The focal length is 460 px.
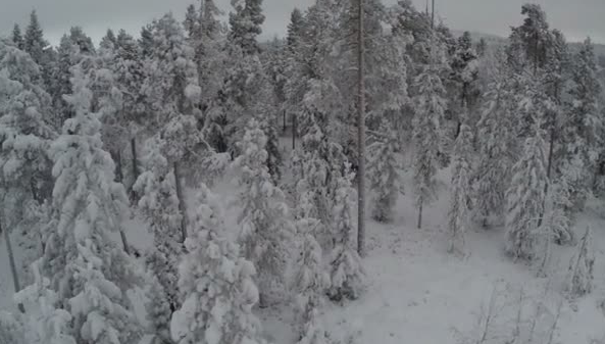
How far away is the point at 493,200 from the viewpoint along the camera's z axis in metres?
32.7

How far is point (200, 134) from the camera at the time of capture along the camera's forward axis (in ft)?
77.2

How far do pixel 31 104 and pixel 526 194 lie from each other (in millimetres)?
28575

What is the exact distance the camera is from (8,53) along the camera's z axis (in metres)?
23.5

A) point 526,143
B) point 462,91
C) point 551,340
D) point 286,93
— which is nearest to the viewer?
point 551,340

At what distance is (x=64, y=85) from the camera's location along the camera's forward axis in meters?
36.9

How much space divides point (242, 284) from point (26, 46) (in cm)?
4375

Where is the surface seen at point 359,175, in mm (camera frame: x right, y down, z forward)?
(2899, 156, 23501)

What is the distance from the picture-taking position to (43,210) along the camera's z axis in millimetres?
20372

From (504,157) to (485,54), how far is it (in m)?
44.0

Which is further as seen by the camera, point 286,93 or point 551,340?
point 286,93

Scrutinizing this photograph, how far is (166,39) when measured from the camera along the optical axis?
21223 millimetres

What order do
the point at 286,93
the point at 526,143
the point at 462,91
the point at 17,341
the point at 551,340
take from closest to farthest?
1. the point at 17,341
2. the point at 551,340
3. the point at 526,143
4. the point at 286,93
5. the point at 462,91

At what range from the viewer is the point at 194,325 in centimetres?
1329

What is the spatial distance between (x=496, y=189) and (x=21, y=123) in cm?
2968

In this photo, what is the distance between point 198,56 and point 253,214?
451 inches

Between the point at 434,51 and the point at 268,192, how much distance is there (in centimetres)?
2068

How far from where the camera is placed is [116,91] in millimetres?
28848

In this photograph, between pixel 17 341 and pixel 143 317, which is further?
pixel 143 317

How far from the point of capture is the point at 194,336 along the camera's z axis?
1377 centimetres

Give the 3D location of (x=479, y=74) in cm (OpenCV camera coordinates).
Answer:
(1896, -1052, 4981)

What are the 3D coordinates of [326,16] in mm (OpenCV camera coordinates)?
(1266, -8024, 23954)

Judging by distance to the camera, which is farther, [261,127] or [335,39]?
[261,127]
